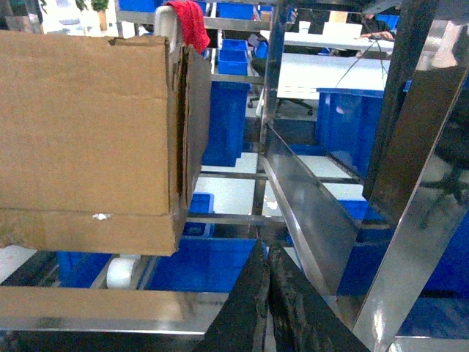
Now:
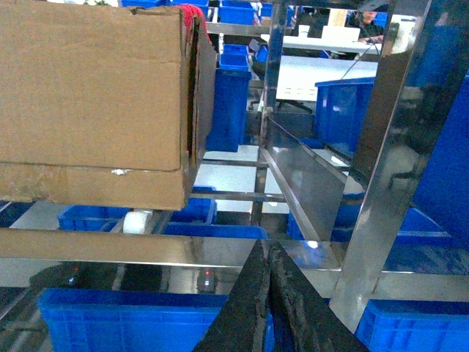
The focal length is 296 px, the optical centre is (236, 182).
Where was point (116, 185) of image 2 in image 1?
[98, 230]
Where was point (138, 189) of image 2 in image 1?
[123, 234]
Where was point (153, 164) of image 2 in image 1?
[139, 208]
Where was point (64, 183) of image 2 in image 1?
[40, 229]
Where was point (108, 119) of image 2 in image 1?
[87, 160]
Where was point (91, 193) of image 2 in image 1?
[71, 239]
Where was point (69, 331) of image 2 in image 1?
out of view
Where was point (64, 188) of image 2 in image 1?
[41, 234]
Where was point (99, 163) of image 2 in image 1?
[78, 208]
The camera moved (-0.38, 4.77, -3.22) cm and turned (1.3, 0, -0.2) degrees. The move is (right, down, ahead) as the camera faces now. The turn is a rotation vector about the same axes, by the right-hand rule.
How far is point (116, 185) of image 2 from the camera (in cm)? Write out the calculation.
In image 1: (98, 230)
Lens distortion: small
Corrected for the turn = (98, 230) rotated by (-1.3, 0, 0.2) degrees = (97, 236)
Shift in y = 236 − 185 = 51 px
Pixels from centre = 236 − 182 = 54 px
Depth = (focal length × move down − pixels from centre × move ahead) / shift = (296 × 4.77 − 54 × (-3.22)) / 51 = (1411.92 − (-173.88)) / 51 = 1585.8 / 51 = 31.1 cm
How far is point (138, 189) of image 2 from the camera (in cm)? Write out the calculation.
In image 1: (123, 234)
Lens distortion: small
Corrected for the turn = (123, 234) rotated by (-1.3, 0, 0.2) degrees = (122, 241)
Shift in y = 241 − 189 = 52 px
Pixels from centre = 241 − 182 = 59 px
Depth = (focal length × move down − pixels from centre × move ahead) / shift = (296 × 4.77 − 59 × (-3.22)) / 52 = (1411.92 − (-189.98)) / 52 = 1601.9 / 52 = 30.8 cm
